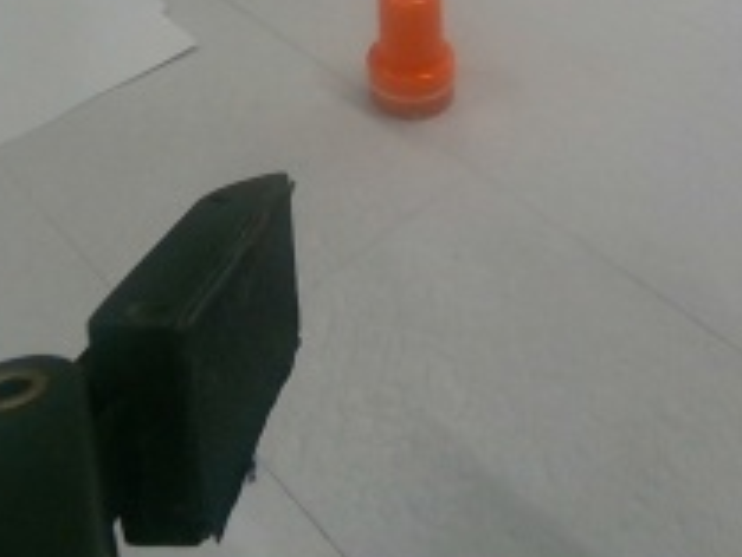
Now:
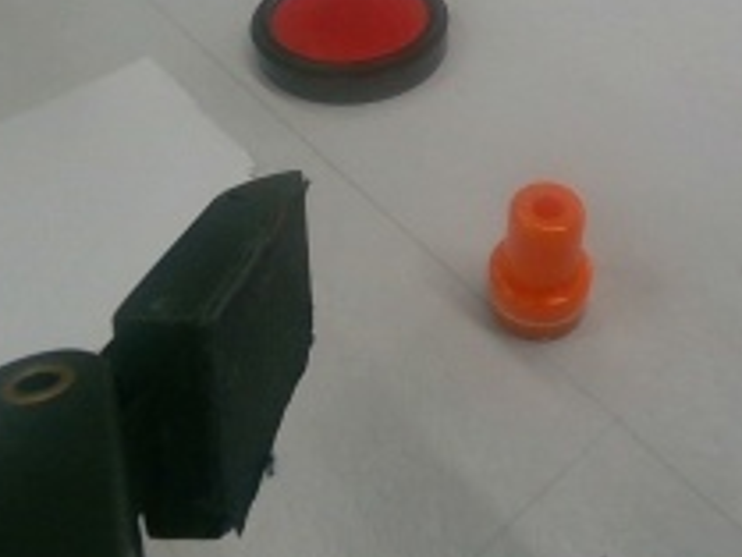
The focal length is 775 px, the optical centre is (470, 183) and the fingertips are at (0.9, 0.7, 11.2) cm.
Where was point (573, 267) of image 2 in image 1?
[436, 48]
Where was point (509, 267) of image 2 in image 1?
[382, 53]
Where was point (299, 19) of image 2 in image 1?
out of view
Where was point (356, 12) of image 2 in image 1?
out of view
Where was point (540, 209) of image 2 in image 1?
out of view
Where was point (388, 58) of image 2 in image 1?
out of view
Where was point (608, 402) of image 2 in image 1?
[471, 160]
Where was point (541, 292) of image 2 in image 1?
[409, 70]
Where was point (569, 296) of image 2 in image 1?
[435, 73]
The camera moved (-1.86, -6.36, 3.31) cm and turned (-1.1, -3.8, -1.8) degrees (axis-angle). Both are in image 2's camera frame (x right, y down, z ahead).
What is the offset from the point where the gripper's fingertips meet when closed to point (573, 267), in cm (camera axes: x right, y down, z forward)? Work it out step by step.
Match in image 1: (436, 48)
Lens distortion: small
With the camera's turn undone = (436, 48) rotated by (1.1, 3.8, 1.8) degrees = (492, 32)
Disparity in y = 32 - 267 = -235 px
Pixels from centre = 32 - 183 = -151 px
Depth = (focal length * move down - pixels from centre * move ahead) / disparity = (775 * (-6.36) - (-151) * 3.31) / (-235) = (-4929 - (-499.81)) / (-235) = -4429.19 / (-235) = 18.8 cm
Right of the camera = (x - centre x) * depth / focal length = (573 - 470) * 18.8 / 775 = 2.5 cm
Down from the camera = (y - centre y) * depth / focal length = (267 - 183) * 18.8 / 775 = 2.0 cm
Offset = (right, down, depth) - fingertips = (2.5, 2.0, 18.8) - (0.9, 0.7, 11.2) = (1.6, 1.3, 7.6) cm
Between the fingers? no
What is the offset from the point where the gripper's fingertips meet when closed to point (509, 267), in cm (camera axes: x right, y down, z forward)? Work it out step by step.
Match in image 1: (382, 53)
Lens distortion: small
With the camera's turn undone = (382, 53) rotated by (1.1, 3.8, 1.8) degrees = (438, 36)
Disparity in y = 36 - 267 = -231 px
Pixels from centre = 36 - 183 = -147 px
Depth = (focal length * move down - pixels from centre * move ahead) / disparity = (775 * (-6.36) - (-147) * 3.31) / (-231) = (-4929 - (-486.57)) / (-231) = -4442.43 / (-231) = 19.2 cm
Right of the camera = (x - centre x) * depth / focal length = (509 - 470) * 19.2 / 775 = 1.0 cm
Down from the camera = (y - centre y) * depth / focal length = (267 - 183) * 19.2 / 775 = 2.1 cm
Offset = (right, down, depth) - fingertips = (1.0, 2.1, 19.2) - (0.9, 0.7, 11.2) = (0.1, 1.4, 8.0) cm
Between the fingers? no
